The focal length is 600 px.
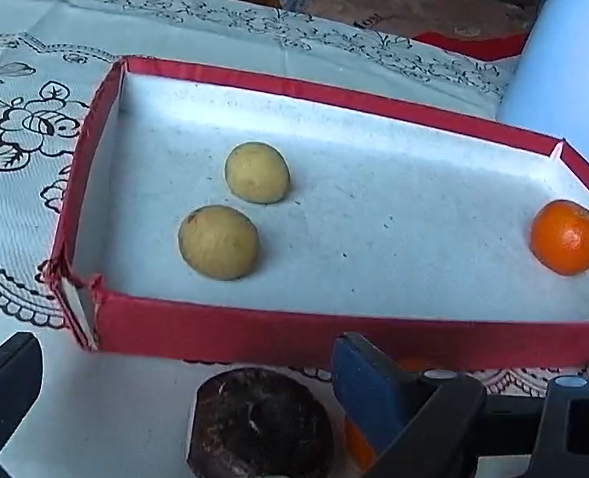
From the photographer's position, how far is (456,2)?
59.23 inches

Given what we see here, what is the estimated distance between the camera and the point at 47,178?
0.854 feet

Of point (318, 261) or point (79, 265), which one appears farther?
point (318, 261)

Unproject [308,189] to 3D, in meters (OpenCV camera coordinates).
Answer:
(0.007, -0.026, 0.313)

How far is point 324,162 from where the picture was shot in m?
0.342

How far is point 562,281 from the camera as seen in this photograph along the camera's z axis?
310 mm

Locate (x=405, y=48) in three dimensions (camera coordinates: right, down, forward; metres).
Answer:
(0.132, -0.214, 0.657)

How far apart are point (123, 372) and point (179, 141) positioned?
16.5cm

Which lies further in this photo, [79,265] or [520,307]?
[520,307]

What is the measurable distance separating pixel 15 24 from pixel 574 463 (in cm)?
47.4

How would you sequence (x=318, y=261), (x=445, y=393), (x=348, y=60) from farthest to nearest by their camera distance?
1. (x=348, y=60)
2. (x=318, y=261)
3. (x=445, y=393)

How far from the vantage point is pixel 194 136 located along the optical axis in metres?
0.326

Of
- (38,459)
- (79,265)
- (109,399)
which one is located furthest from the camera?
(79,265)

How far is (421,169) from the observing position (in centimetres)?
37.0

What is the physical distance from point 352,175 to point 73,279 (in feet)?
0.662

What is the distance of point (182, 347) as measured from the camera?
187 mm

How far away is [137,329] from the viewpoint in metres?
0.176

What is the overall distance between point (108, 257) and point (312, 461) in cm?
11.7

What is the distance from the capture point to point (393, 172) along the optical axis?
1.165 feet

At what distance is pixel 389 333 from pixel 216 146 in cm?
16.8

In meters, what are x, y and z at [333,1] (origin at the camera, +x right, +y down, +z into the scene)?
(0.089, -0.467, 1.129)

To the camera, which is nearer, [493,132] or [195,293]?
[195,293]

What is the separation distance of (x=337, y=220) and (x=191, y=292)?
99 mm
